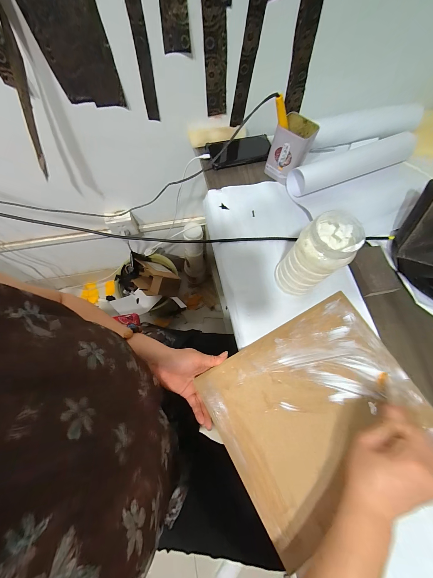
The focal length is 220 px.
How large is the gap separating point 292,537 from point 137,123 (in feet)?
2.651

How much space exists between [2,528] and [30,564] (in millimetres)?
35

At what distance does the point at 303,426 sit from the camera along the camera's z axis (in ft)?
1.139

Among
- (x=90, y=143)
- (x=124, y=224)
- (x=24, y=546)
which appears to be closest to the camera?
(x=24, y=546)

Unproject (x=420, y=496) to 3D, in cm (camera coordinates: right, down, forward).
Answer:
(22.2, 22.5, 23.5)

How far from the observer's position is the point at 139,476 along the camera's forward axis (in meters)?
0.220

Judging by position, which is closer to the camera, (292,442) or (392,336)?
(292,442)

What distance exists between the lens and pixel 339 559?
228mm

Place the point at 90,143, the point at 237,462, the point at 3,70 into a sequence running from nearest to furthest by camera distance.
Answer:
the point at 237,462
the point at 3,70
the point at 90,143

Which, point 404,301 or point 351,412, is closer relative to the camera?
point 351,412

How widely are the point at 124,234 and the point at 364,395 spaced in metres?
0.815

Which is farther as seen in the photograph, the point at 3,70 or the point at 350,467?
the point at 3,70

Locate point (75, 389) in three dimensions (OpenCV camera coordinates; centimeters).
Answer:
(-13.2, 9.4, 20.3)

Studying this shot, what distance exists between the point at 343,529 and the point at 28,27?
82.0 centimetres

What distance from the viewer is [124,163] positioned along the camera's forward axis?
567 mm

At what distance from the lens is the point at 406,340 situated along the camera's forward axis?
1.392 ft

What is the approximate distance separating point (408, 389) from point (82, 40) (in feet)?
2.647

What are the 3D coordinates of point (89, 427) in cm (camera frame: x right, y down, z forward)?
(-11.4, 12.5, 19.6)

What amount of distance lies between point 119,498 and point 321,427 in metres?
0.300

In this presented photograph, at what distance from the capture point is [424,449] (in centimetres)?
24.2

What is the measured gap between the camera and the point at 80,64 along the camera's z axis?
0.390 meters

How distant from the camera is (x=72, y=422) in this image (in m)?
0.185

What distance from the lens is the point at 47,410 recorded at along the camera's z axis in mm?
173
